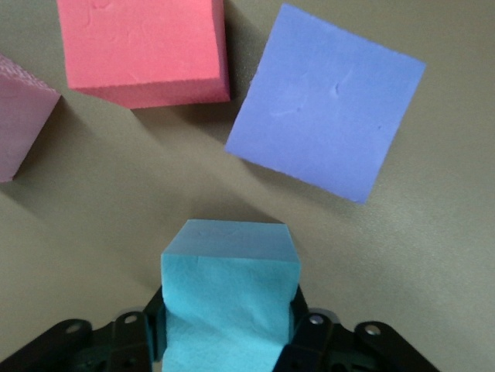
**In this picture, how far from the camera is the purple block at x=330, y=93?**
115 mm

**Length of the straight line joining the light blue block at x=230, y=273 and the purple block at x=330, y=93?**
83 mm

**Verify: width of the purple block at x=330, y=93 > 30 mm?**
yes

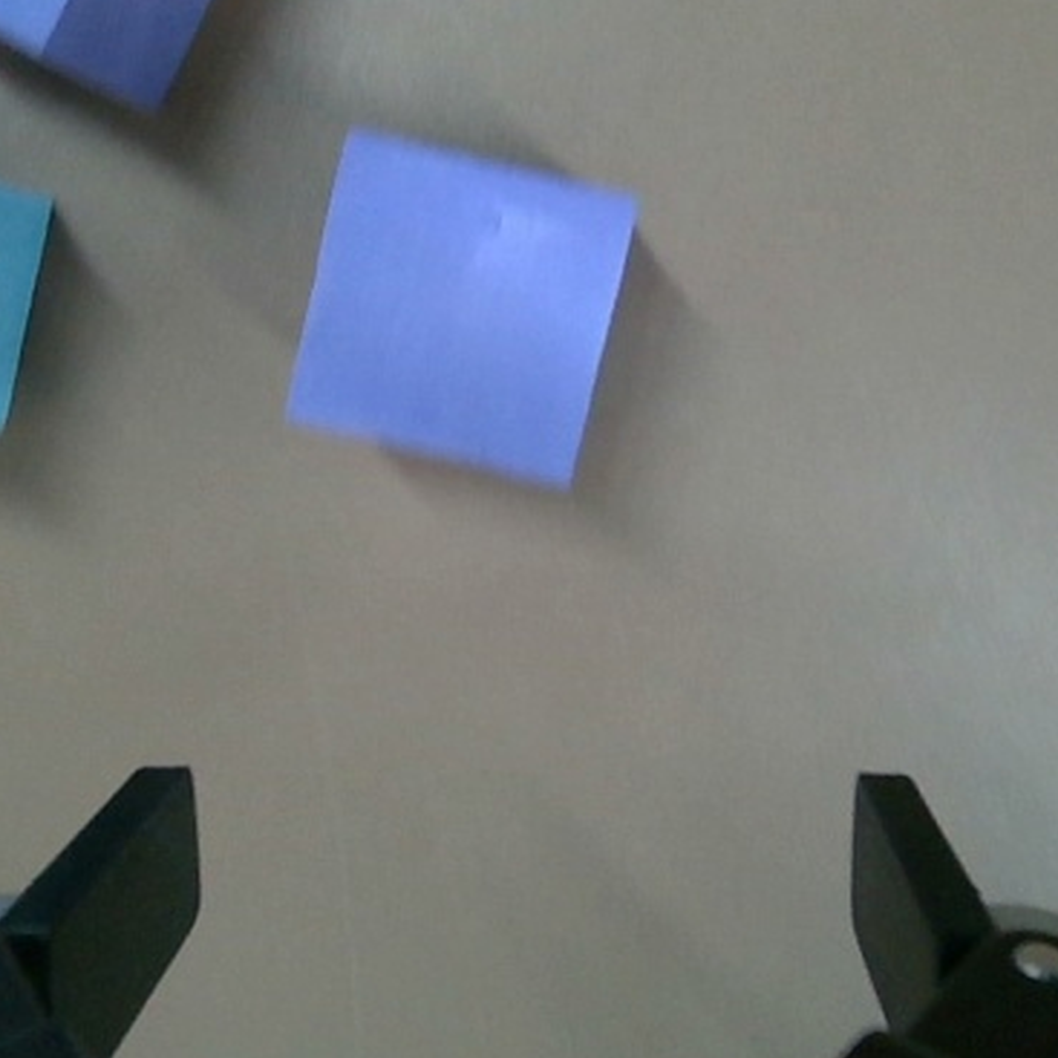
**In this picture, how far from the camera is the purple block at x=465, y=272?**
223 mm

